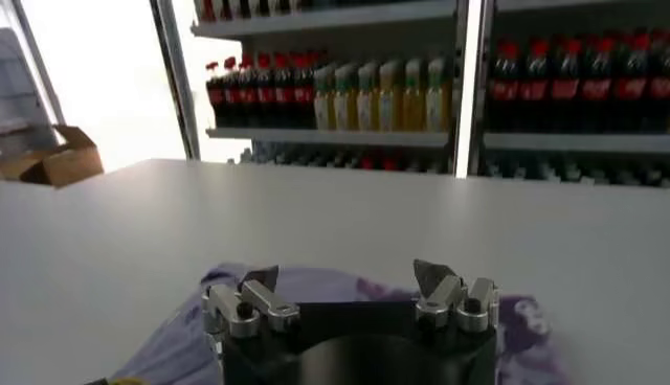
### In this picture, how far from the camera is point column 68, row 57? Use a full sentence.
Relative to the camera, point column 68, row 57 sits at a depth of 2.28 meters.

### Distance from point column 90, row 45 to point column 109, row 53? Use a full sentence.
A straight line from point column 109, row 53 to point column 90, row 45 would be 0.15 meters long.

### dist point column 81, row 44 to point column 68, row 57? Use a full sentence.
Point column 68, row 57 lies at a distance from point column 81, row 44 of about 0.16 meters.

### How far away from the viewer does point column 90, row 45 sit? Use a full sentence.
The depth of point column 90, row 45 is 2.19 meters.

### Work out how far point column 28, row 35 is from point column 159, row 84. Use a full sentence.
The real-world distance between point column 28, row 35 and point column 159, row 84 is approximately 1.01 meters.

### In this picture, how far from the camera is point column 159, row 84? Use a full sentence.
Along the camera's viewing axis, point column 159, row 84 is 2.14 meters out.

